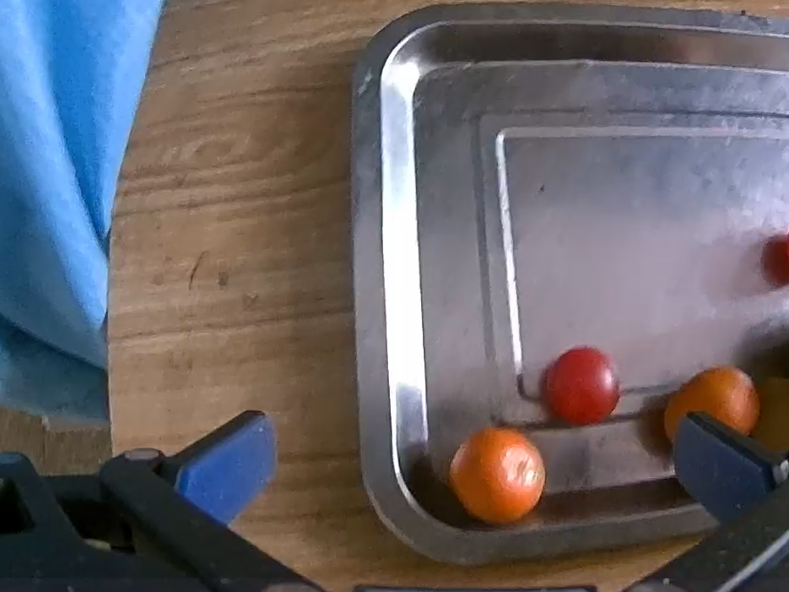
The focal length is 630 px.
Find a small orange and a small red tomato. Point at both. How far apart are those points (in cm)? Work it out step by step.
Small orange: pixel (494, 467), depth ≈ 17.9 cm
Small red tomato: pixel (579, 382), depth ≈ 19.4 cm
Difference in the image plane ≈ 3.5 cm
Depth difference = 19.4 − 17.9 = 1.5 cm
Total distance = √(difference in the image plane² + depth difference²) = √(3.5² + 1.5²) = 3.8 cm
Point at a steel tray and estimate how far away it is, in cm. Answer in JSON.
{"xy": [564, 177], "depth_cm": 23.1}
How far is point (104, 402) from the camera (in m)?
0.336
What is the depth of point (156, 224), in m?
0.218
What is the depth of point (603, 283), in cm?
22.2
